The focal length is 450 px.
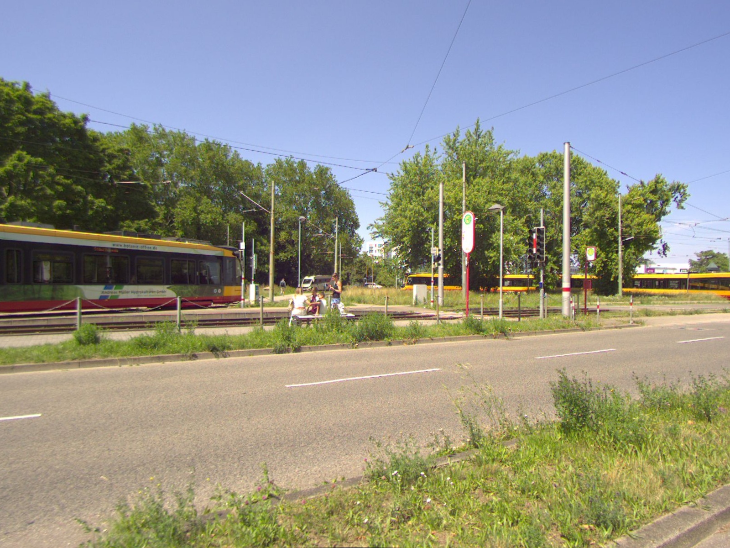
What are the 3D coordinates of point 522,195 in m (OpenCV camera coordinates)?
(19.59, -9.36, 56.51)

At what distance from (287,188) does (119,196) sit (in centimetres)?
3935

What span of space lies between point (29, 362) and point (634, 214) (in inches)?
2117

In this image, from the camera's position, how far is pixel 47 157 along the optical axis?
111ft

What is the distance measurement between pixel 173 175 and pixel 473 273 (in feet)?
143

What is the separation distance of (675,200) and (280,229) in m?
57.4

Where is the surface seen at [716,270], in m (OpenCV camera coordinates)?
(43.44, -0.48, 56.48)

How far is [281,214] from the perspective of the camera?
7714cm

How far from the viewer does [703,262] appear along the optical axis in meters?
70.1

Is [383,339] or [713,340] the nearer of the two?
[383,339]

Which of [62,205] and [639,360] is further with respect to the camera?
[62,205]

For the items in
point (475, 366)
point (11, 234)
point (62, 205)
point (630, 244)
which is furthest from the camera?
point (630, 244)

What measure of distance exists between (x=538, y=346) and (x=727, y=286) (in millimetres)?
57882

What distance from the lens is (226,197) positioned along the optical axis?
74.6 m

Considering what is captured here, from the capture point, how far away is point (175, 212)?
2402 inches

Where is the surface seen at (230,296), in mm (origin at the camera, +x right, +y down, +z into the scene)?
(-7628, 1205, 25291)

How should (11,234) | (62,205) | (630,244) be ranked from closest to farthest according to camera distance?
1. (11,234)
2. (62,205)
3. (630,244)

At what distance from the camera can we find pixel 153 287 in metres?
20.9

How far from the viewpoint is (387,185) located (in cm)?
6190

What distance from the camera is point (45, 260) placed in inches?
733

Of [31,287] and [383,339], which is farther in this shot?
[31,287]

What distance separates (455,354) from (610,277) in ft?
161

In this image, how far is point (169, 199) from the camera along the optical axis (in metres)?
68.3
